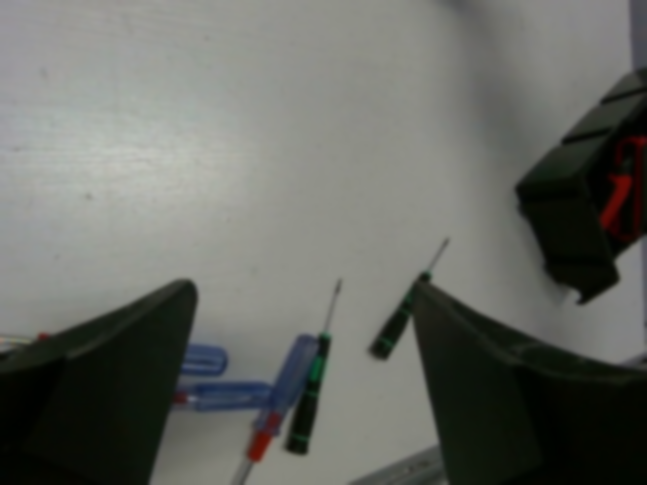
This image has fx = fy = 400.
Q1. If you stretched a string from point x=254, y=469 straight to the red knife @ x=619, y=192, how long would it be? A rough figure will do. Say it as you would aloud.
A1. four hundred fifty-nine millimetres

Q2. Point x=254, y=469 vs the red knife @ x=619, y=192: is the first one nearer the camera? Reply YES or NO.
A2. YES

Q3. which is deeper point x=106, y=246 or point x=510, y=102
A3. point x=510, y=102

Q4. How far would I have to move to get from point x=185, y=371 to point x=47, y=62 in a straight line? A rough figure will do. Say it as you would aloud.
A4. two hundred twenty-one millimetres

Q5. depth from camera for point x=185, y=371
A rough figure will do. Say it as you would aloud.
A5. two hundred seventy-six millimetres

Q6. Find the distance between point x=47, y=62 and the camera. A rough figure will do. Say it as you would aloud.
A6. two hundred forty-nine millimetres

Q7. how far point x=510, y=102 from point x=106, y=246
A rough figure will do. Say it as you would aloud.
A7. four hundred fifty-seven millimetres

